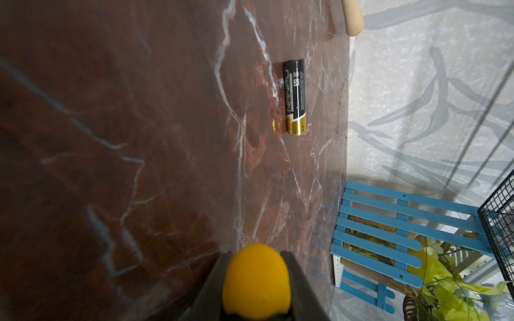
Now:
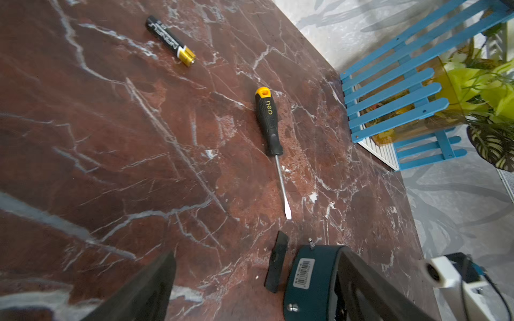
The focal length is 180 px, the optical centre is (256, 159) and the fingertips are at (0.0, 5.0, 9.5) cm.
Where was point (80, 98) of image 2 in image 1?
[187, 119]
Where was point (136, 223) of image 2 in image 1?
out of view
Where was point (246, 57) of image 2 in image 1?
[320, 140]
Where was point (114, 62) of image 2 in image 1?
[245, 86]
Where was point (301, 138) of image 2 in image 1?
[312, 243]
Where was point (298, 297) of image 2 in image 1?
out of view
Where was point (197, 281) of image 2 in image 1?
out of view
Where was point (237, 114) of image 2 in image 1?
[293, 202]
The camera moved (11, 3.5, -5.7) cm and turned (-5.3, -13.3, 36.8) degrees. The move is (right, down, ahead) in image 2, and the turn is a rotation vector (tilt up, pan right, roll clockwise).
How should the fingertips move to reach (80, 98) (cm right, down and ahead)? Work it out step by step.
Match in image 1: (187, 119)
Lens distortion: small
With the camera's turn undone = (187, 119) rotated by (5.3, 13.3, -36.8) degrees = (214, 140)
Parallax in x = 214 - 80 = 134 px
Pixels from centre = 214 - 256 = -42 px
Depth = (focal length × move right - pixels from centre × move ahead) / parallax = (180 × 11 - (-42) × (-5.7)) / 134 = (1980 - 239.4) / 134 = 1740.6 / 134 = 13.0 cm
Right of the camera ≈ -12.7 cm
Down from the camera ≈ -4.2 cm
From the fingertips = (right, down, depth) - fingertips = (-12.7, -4.2, 13.0) - (0.0, 5.0, 9.5) = (-12.7, -9.2, 3.5) cm
Between the fingers? no
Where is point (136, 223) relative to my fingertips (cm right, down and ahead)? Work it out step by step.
Match in image 1: out of view, so can't triangulate
Depth by eye ≈ 12.9 cm
Right of the camera ≈ -8.6 cm
Down from the camera ≈ 4.3 cm
From the fingertips = (right, down, depth) - fingertips = (-8.6, 4.3, 12.9) - (0.0, 5.0, 9.5) = (-8.6, -0.7, 3.4) cm
Between the fingers? no
